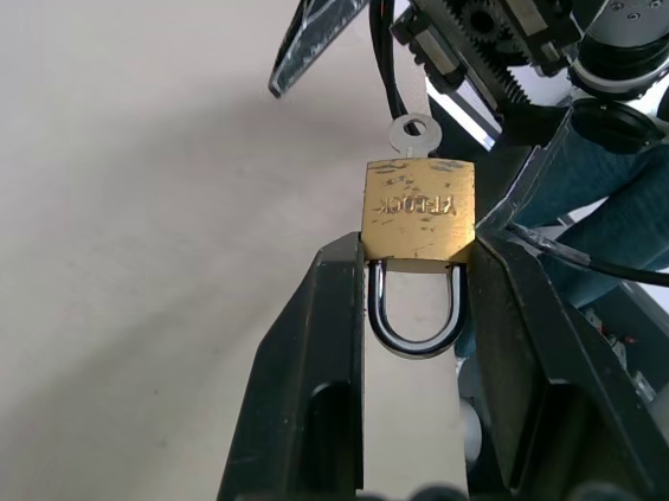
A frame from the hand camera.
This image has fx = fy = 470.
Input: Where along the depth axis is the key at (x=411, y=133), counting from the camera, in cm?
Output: That's 11.5 cm.
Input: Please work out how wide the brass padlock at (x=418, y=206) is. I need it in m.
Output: It measures about 0.023 m.
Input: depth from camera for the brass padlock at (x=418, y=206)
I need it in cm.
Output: 9.7 cm.
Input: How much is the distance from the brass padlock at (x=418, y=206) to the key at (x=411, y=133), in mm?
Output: They're about 26 mm apart.
